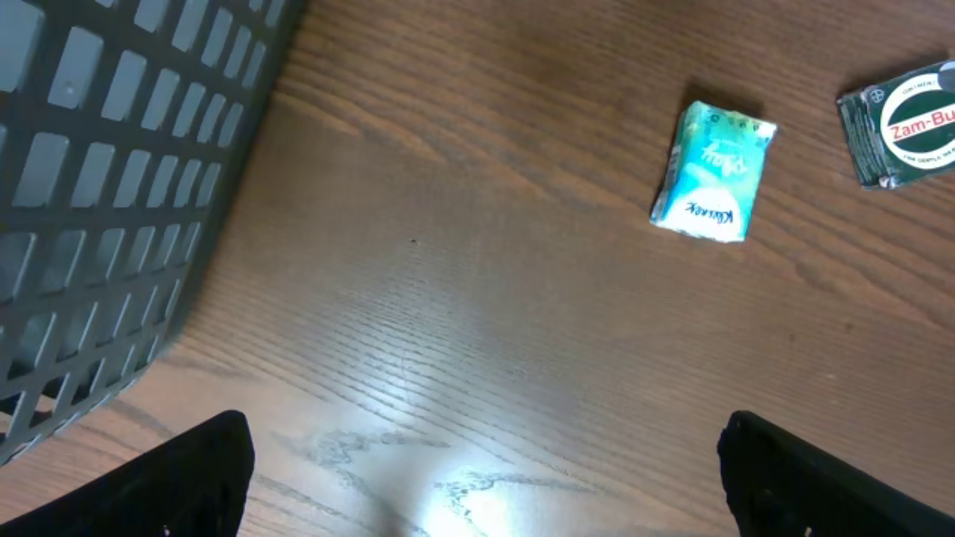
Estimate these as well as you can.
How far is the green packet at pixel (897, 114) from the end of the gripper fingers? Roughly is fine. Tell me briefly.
It measures 0.34 m.
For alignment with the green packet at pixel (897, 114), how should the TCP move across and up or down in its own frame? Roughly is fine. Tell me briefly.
Shift 0.25 m right and 0.03 m up.
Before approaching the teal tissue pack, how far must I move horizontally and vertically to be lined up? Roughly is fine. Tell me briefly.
Slide 0.14 m right and 0.01 m up.
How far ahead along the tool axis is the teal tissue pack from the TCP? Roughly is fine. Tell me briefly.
Around 0.21 m to go.
